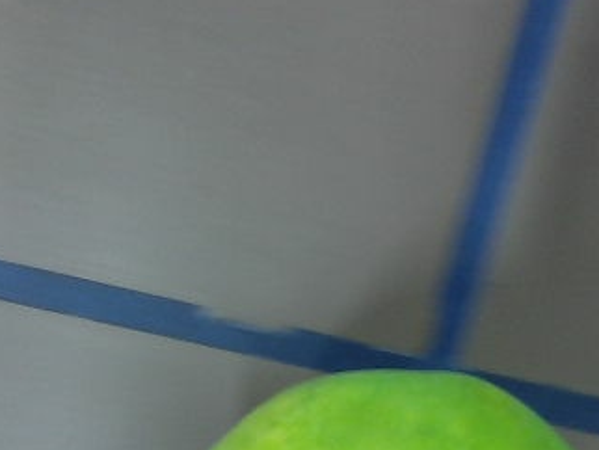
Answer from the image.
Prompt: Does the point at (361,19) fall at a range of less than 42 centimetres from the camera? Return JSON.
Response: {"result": true}

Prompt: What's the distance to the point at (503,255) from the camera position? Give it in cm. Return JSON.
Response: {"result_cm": 22.3}

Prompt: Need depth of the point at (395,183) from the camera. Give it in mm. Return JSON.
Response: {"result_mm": 222}

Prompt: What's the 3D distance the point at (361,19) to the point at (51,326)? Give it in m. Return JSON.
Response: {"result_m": 0.112}

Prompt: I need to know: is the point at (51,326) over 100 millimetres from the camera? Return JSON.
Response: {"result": true}

